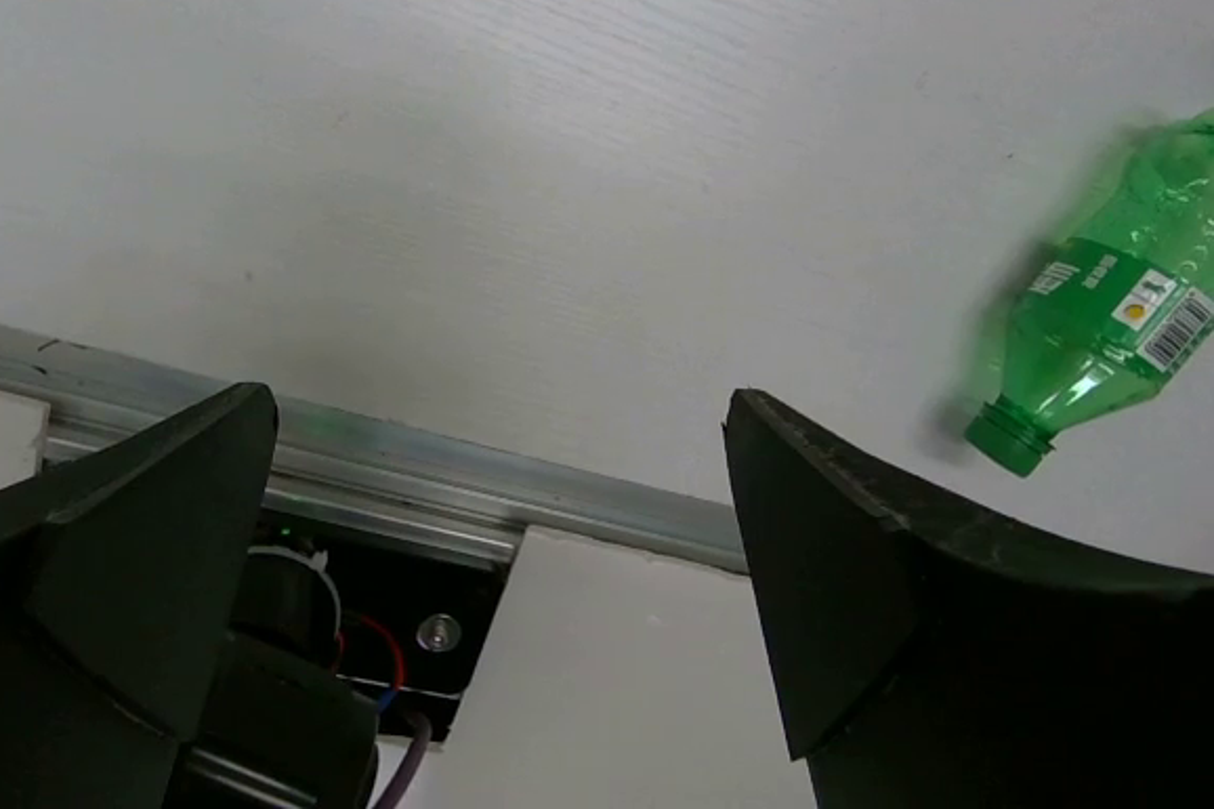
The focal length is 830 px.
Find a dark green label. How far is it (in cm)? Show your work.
Location: (1095, 295)
Endpoints: (1099, 349), (1140, 259)
Size in the image = √((1140 − 1099)² + (349 − 259)²) = 99 px
Real size ≈ 3.7 cm
Distance = focal length × real size / size in the image = 830 × 3.7 / 99 = 31.0 cm
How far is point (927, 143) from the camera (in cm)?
33.6
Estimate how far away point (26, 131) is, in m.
0.300
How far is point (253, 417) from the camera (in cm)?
14.1
